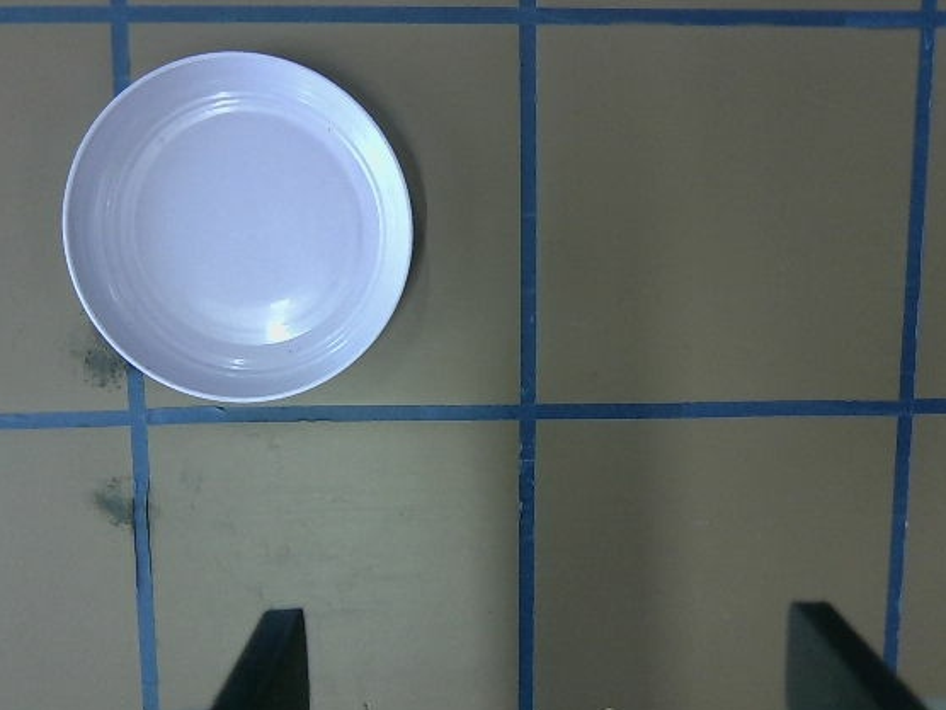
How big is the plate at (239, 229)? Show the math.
Real span ~ 19.8 cm
Edge pixels: (237, 53), (237, 400)
Apparent span = 400 - 53 = 347 px
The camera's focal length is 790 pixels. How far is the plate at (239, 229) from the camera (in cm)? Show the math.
Depth = focal length * real span / apparent span = 790 * 19.8 / 347 = 45.1 cm
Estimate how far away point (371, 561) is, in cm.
49.7
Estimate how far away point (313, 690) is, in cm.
50.5
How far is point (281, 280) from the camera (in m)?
0.477
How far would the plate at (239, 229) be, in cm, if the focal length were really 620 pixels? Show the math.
Depth = focal length * real span / apparent span = 620 * 19.8 / 347 = 35.4 cm
